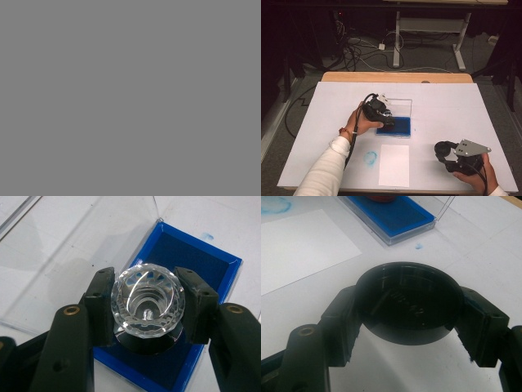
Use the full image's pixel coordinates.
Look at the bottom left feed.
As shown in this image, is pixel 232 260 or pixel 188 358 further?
pixel 232 260

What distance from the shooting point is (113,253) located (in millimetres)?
175

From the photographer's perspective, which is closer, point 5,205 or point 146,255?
point 146,255

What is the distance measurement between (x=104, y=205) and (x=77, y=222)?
3.6 centimetres

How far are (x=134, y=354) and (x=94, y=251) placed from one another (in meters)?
0.105

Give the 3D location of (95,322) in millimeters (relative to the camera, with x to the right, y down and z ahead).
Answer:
(-16, 13, 83)

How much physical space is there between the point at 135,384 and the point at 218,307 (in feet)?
0.275

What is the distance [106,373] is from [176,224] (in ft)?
0.519

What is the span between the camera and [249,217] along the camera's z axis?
7.26 inches

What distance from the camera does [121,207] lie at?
19.1 centimetres

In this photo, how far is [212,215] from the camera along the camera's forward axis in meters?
0.186

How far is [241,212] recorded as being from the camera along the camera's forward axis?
0.612ft

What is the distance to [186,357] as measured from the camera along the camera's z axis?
131 millimetres

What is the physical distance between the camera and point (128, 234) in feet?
0.593

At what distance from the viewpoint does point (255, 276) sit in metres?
0.164

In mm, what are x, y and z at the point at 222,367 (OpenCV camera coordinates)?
(36, 29, 68)

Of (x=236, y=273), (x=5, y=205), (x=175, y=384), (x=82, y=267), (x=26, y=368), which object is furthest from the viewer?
(x=5, y=205)
